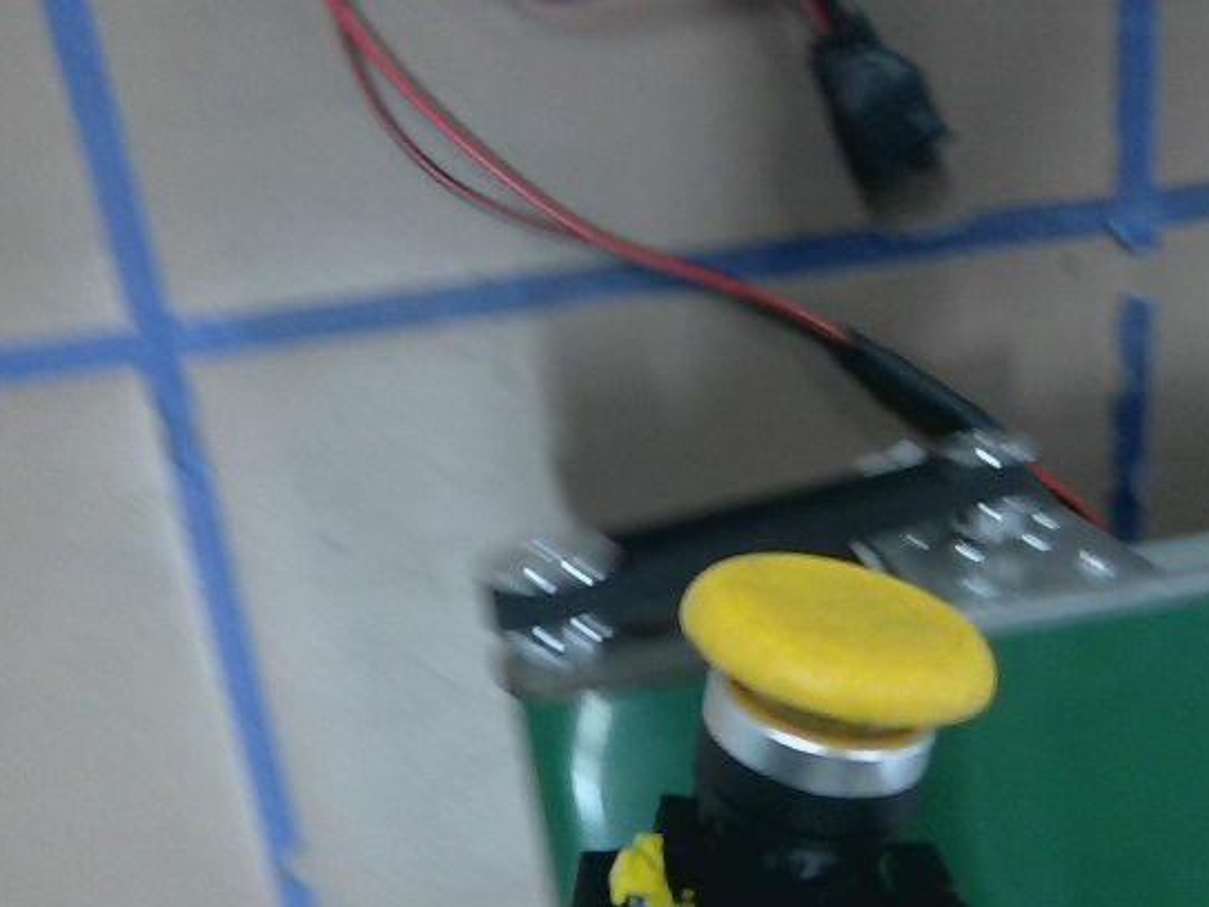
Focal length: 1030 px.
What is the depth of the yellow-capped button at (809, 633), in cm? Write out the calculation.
True size ≈ 4.5 cm
Edges: (687, 594), (992, 693)
Size in pixels = √((992 - 687)² + (693 - 594)²) = 321 px
Depth = focal length · true size / size in pixels = 1030 · 4.5 / 321 = 14.4 cm
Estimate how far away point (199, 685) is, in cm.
27.7
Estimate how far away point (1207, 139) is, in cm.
25.1
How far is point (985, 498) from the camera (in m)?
0.229
